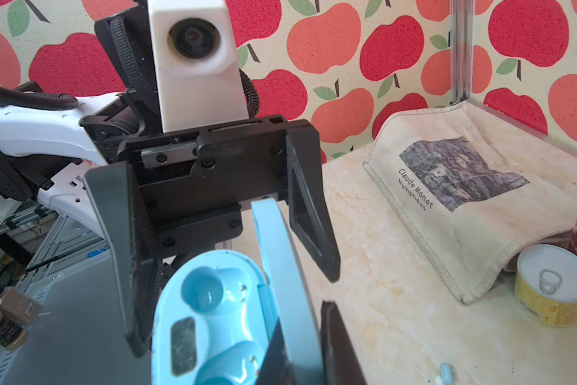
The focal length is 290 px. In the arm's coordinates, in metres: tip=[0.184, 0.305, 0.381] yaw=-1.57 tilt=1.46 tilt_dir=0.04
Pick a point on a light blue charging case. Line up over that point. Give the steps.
Light blue charging case: at (217, 358)
Going straight down, the gripper lands at: (307, 321)
Error right in the picture: about -0.024 m
Error up in the picture: about -0.012 m
Picture right, in the arm's axes = (cos(yaw), sin(yaw)) = (cos(-1.57), sin(-1.57)) = (0.001, -1.000)
Picture up, in the arm's axes = (-sin(yaw), cos(yaw)) = (1.000, 0.001)
Move = error right * picture right + error up * picture up = -0.024 * (0.001, -1.000) + (-0.012) * (1.000, 0.001) = (-0.012, 0.024) m
Target = tip + move = (0.184, 0.305) + (-0.012, 0.024) = (0.172, 0.329) m
Length of the move = sqrt((-0.012)^2 + 0.024^2) = 0.027 m
Lined up before the move (within 0.02 m)? 0.027 >= 0.02, so no
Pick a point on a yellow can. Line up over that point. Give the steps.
Yellow can: at (553, 282)
Going straight down, the gripper lands at: (307, 321)
Error right in the picture: about 0.235 m
Error up in the picture: about 0.173 m
Picture right, in the arm's axes = (cos(yaw), sin(yaw)) = (cos(-1.57), sin(-1.57)) = (0.001, -1.000)
Picture up, in the arm's axes = (-sin(yaw), cos(yaw)) = (1.000, 0.001)
Move = error right * picture right + error up * picture up = 0.235 * (0.001, -1.000) + 0.173 * (1.000, 0.001) = (0.173, -0.235) m
Target = tip + move = (0.184, 0.305) + (0.173, -0.235) = (0.357, 0.070) m
Length of the move = sqrt(0.173^2 + (-0.235)^2) = 0.292 m
Lined up before the move (within 0.02 m)? 0.292 >= 0.02, so no
